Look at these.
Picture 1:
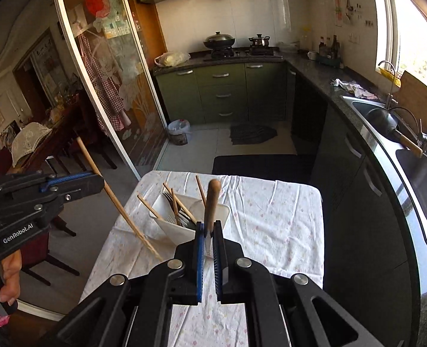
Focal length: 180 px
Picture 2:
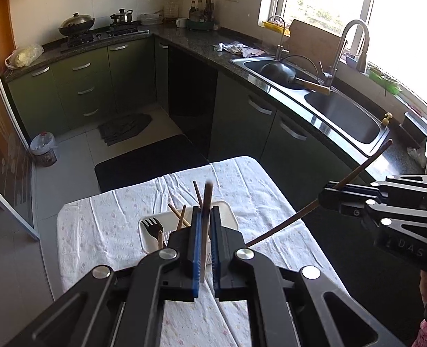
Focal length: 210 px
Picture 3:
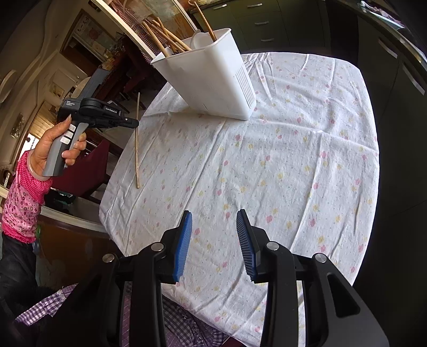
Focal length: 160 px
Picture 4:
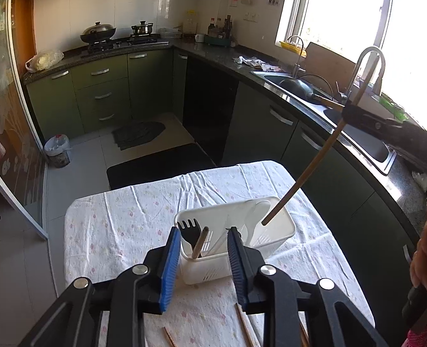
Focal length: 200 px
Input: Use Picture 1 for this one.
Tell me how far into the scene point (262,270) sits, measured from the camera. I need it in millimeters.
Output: 74 mm
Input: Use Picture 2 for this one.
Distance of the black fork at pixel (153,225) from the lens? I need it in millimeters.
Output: 313 mm
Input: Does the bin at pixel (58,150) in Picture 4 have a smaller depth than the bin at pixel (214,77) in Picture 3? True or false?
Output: false
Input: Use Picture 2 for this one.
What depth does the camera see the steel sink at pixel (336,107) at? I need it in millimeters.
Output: 927 mm
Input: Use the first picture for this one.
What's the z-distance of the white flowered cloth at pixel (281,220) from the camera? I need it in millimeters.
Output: 442 mm
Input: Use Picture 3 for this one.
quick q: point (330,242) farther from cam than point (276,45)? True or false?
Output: false
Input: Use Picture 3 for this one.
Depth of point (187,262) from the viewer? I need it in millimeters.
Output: 232 mm
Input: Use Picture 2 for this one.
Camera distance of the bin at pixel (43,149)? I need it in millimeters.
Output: 1258 mm
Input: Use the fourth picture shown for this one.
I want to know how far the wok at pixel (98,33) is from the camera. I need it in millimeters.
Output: 1082 mm
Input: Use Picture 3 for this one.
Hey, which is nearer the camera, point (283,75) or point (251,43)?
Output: point (283,75)
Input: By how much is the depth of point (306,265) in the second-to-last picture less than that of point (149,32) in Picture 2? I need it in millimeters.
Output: 1332 mm
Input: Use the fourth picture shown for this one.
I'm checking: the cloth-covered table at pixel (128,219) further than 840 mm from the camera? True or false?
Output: false
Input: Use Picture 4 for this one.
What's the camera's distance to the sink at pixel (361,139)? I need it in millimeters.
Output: 813 mm
